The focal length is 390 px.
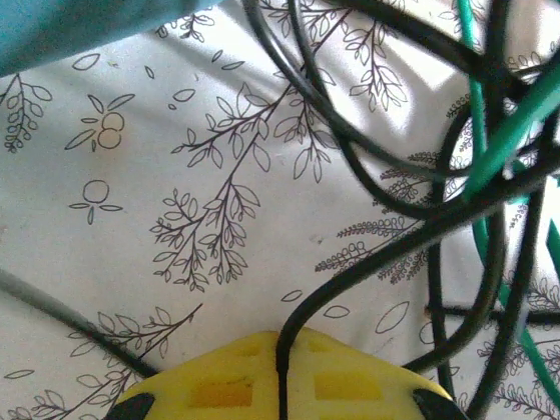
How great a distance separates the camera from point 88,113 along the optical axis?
0.090 meters

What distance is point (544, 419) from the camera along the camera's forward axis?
0.348ft

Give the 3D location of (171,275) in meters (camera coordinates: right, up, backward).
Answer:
(-0.025, -0.015, -0.091)

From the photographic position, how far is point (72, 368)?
8.7 cm

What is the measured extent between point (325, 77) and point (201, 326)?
6.9 cm

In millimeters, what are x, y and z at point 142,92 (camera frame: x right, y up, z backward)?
(-33, 28, -92)

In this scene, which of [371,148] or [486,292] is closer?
[486,292]

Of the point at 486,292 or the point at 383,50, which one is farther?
the point at 383,50

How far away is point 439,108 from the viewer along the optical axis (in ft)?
0.341

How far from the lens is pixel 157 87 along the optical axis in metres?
0.092

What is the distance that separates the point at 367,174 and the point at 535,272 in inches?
2.17

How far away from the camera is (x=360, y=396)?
72 millimetres

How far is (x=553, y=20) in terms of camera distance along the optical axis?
4.35 inches

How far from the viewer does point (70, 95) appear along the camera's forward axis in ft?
0.292

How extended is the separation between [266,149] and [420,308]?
0.057 meters

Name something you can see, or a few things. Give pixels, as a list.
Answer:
- black cable (373,256)
- green cable (518,115)

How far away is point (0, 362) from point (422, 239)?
0.092 metres
